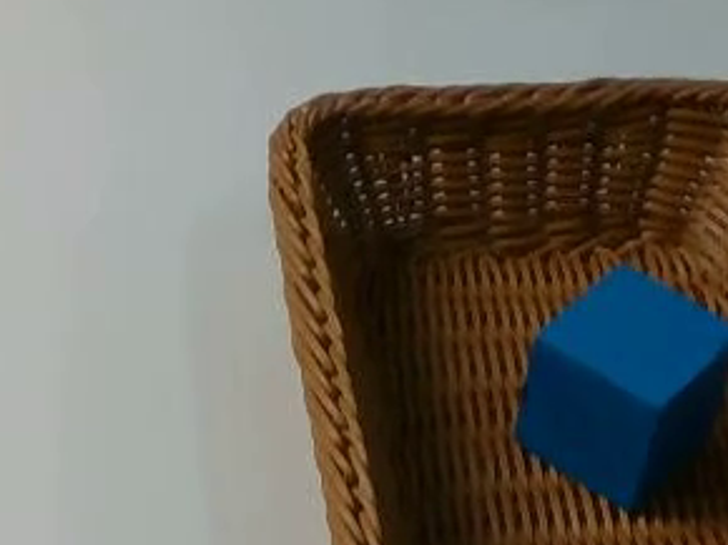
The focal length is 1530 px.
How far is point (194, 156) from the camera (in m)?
0.65
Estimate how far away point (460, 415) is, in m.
0.54
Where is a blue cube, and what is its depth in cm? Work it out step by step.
Location: (628, 377)
Edge pixels: (573, 477), (674, 292)
Apparent size = √((674 - 573)² + (477 - 292)²) = 211 px
Actual size ≈ 6.9 cm
Distance from the camera = focal length × actual size / apparent size = 1530 × 6.9 / 211 = 50.0 cm
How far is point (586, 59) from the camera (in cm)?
71.2
